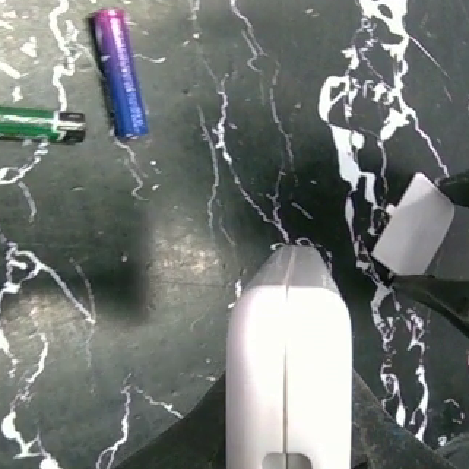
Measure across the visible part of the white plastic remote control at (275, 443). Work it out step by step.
Physical size ≈ 1.7 cm
Edges: (225, 443), (351, 445)
Size in pixels = √((351 − 225)² + (445 − 443)²) = 126 px
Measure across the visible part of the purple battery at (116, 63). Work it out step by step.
Physical size ≈ 4.3 cm
Edges: (105, 9), (132, 137)
Size in pixels = √((132 − 105)² + (137 − 9)²) = 131 px
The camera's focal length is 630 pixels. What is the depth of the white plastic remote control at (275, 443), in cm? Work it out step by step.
Depth = focal length × physical size / size in pixels = 630 × 1.7 / 126 = 8.5 cm
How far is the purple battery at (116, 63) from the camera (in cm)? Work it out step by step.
Depth = focal length × physical size / size in pixels = 630 × 4.3 / 131 = 20.7 cm
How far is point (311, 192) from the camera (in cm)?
28.3
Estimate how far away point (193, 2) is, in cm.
23.5
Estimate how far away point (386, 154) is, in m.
0.304
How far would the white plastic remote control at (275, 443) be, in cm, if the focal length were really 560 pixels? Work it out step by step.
Depth = focal length × physical size / size in pixels = 560 × 1.7 / 126 = 7.6 cm
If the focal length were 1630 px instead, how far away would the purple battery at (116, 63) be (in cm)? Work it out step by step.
Depth = focal length × physical size / size in pixels = 1630 × 4.3 / 131 = 53.5 cm
